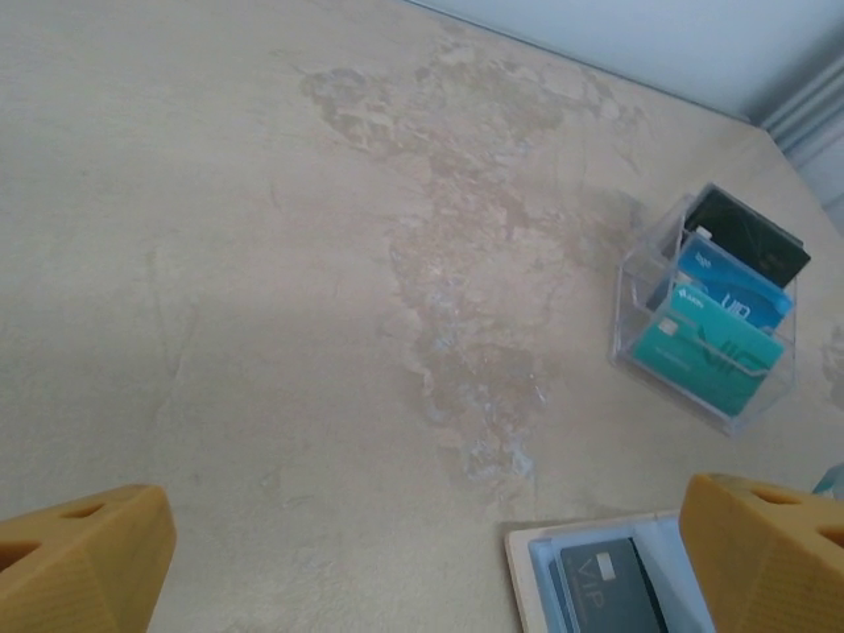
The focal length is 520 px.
[request] What would it take, sideways and vertically, for the arm to point at the black VIP credit card seen at (611, 590), in m? Format: JSON Use signs: + is right and down.
[reply] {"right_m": 0.087, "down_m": 0.144}
[request] How far ahead of your fingertips is the black VIP credit card seen at (611, 590), counting only the way the gripper faces, in m? Format: JSON
[reply] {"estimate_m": 0.085}
